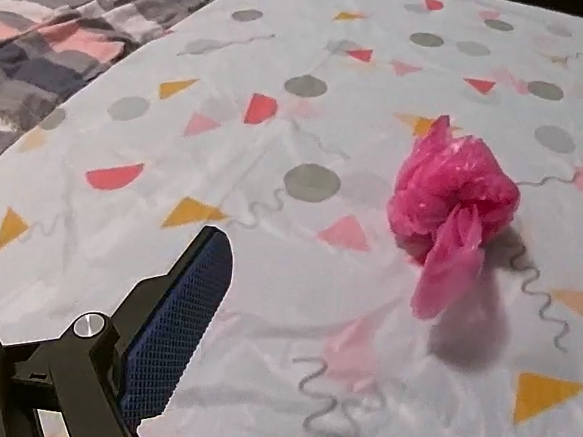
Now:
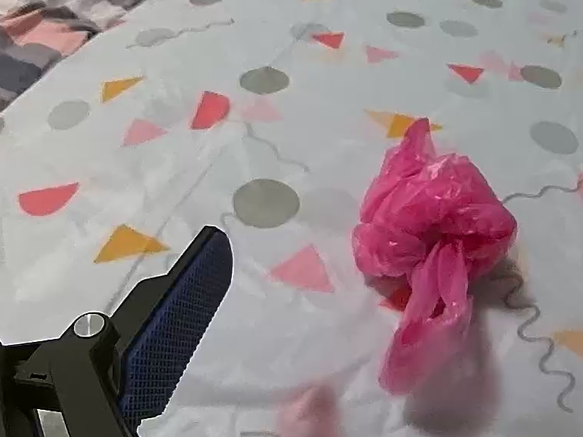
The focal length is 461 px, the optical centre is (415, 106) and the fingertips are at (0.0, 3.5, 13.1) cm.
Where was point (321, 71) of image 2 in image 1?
[355, 80]
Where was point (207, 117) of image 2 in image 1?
[258, 114]
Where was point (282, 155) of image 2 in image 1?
[324, 145]
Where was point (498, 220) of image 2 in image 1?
[506, 187]
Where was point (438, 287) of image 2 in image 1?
[456, 243]
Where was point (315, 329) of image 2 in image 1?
[354, 278]
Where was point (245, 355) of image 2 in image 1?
[296, 298]
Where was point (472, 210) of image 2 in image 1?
[485, 180]
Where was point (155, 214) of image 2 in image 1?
[217, 189]
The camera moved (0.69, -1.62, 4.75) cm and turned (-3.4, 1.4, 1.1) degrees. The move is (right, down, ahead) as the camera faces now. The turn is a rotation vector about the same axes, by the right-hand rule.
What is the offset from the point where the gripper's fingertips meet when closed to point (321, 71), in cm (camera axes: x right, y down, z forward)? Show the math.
Same point in image 1: (355, 80)
Lens distortion: too large to triangulate
Depth by eye ≈ 29.9 cm
Right of the camera = (x - centre x) × depth / focal length = (321 - 415) × 29.9 / 461 = -6.1 cm
Down from the camera = (y - centre y) × depth / focal length = (71 - 106) × 29.9 / 461 = -2.3 cm
From the fingertips = (right, down, depth) - fingertips = (-6.1, -2.3, 29.9) - (0.0, 3.5, 13.1) = (-6.1, -5.8, 16.8) cm
If I closed now, would that point be between the fingertips? no
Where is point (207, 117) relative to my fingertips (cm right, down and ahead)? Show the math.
Same point in image 1: (258, 114)
Lens distortion: too large to triangulate
Depth by eye ≈ 24.5 cm
Right of the camera ≈ -11.9 cm
Down from the camera ≈ 0.6 cm
From the fingertips = (right, down, depth) - fingertips = (-11.9, 0.6, 24.5) - (0.0, 3.5, 13.1) = (-11.9, -2.9, 11.4) cm
If I closed now, would that point be between the fingertips? no
